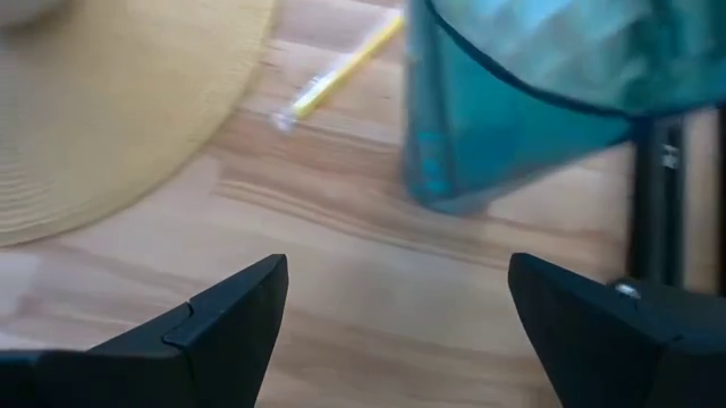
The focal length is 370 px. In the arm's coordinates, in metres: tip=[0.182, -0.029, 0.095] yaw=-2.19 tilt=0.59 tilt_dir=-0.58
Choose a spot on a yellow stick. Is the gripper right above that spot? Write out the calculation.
Yellow stick: at (338, 71)
Spot straight below the gripper: (391, 280)
Error right in the picture ≈ -0.035 m
Error up in the picture ≈ 0.138 m
Picture right, in the arm's axes = (cos(yaw), sin(yaw)) = (cos(-2.19), sin(-2.19)) = (-0.580, -0.814)
Picture up, in the arm's axes = (-sin(yaw), cos(yaw)) = (0.814, -0.580)
Move = error right × picture right + error up × picture up = -0.035 × (-0.580, -0.814) + 0.138 × (0.814, -0.580) = (0.133, -0.052) m
Goal = tip + move = (0.182, -0.029) + (0.133, -0.052) = (0.315, -0.081) m
Distance to move = √(0.133² + (-0.052)²) = 0.143 m
Lined up (within 0.02 m)? 0.143 ≥ 0.02, so no
